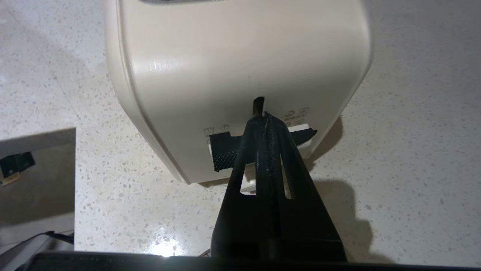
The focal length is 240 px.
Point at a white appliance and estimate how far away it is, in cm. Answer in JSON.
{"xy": [206, 55], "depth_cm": 9.9}
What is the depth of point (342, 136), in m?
0.27
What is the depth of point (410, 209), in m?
0.24
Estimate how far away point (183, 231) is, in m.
0.23
